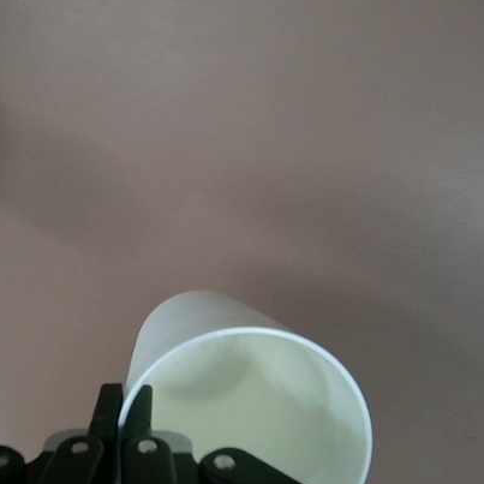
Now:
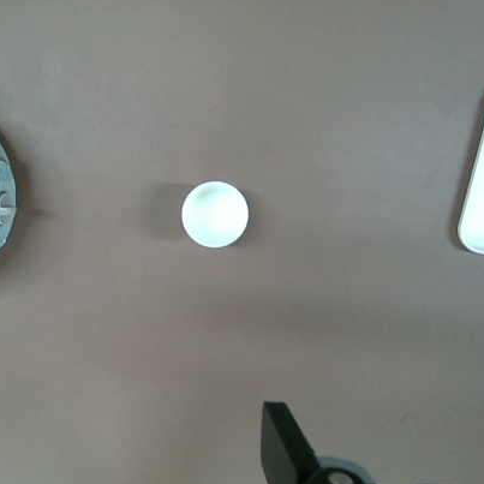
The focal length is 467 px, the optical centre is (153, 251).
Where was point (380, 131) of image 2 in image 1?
out of view
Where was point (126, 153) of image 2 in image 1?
[116, 133]
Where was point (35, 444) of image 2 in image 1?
out of view
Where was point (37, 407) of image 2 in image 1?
out of view
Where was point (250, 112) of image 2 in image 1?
[357, 142]
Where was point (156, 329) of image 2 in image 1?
[76, 411]
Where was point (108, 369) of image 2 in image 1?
out of view
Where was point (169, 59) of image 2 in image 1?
out of view
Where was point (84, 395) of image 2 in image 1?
out of view
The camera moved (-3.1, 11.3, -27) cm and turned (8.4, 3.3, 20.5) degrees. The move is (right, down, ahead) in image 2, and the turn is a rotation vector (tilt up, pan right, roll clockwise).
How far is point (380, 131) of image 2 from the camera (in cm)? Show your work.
Same point in image 1: out of view, so can't triangulate
Estimated depth ≈ 59.9 cm
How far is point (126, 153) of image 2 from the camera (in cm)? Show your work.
Same point in image 1: (116, 133)
Lens distortion: small
Without the rotation = (116, 133) rotated by (-8.4, -3.3, -20.5) degrees = (64, 226)
Disparity in y = 226 - 153 = 73 px
Pixels from centre = 226 - 251 = -25 px
Depth = (focal length · move down - pixels from centre · move ahead) / disparity = (467 · 11.3 - (-25) · (-27)) / 73 = (5277.1 - 675) / 73 = 4602.1 / 73 = 63.0 cm
